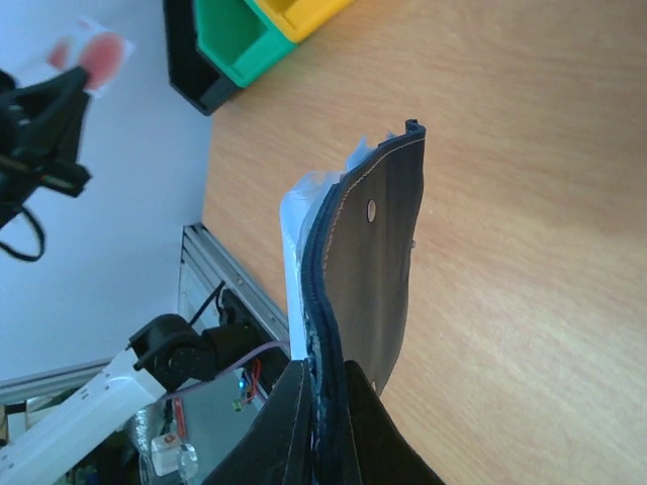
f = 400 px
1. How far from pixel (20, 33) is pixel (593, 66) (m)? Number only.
0.650
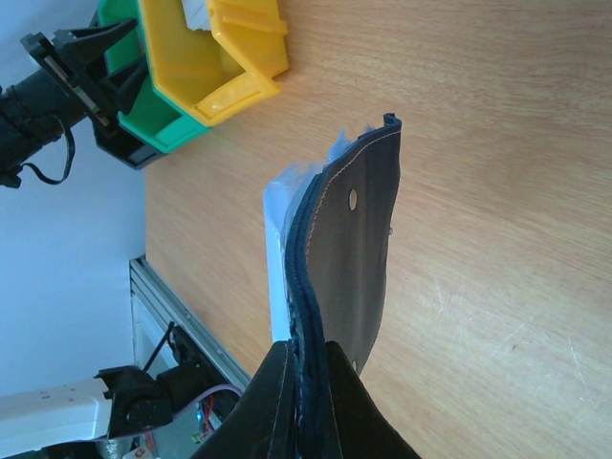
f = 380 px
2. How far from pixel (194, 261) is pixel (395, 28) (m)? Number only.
0.417
